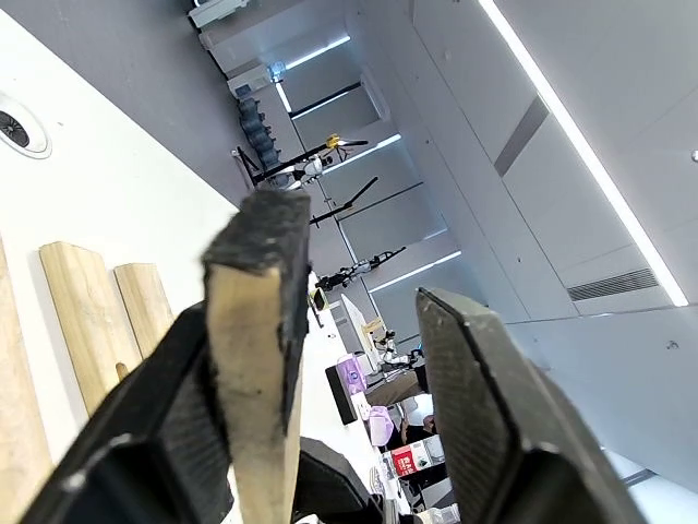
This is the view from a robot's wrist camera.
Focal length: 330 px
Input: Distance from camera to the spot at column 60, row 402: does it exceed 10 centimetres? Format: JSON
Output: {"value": true}
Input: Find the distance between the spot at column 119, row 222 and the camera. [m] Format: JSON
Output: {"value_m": 0.331}
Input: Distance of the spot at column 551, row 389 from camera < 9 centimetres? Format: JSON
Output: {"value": true}
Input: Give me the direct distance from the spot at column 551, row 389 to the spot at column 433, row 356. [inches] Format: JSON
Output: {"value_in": 1.1}
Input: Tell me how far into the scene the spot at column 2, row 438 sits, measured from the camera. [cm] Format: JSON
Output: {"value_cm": 14.6}
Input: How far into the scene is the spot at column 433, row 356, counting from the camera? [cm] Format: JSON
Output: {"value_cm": 8.2}
